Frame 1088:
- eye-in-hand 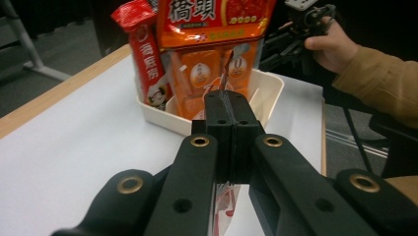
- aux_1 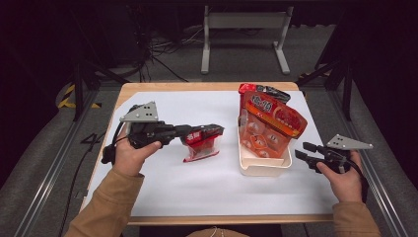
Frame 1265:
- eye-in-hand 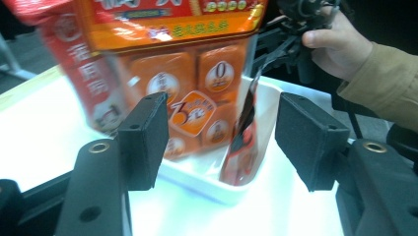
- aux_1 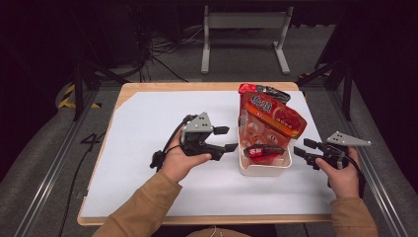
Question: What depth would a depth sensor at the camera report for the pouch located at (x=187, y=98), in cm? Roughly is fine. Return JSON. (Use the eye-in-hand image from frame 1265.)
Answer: {"answer_cm": 24}

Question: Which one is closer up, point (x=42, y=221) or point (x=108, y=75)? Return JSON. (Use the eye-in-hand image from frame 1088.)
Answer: {"answer": "point (x=42, y=221)"}

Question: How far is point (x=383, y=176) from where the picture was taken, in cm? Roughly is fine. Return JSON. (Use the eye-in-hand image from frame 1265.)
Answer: {"answer_cm": 6}

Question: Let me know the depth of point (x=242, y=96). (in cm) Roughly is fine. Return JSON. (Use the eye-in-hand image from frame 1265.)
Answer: {"answer_cm": 30}

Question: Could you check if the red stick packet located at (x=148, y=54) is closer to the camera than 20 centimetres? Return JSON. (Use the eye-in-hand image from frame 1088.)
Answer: {"answer": false}

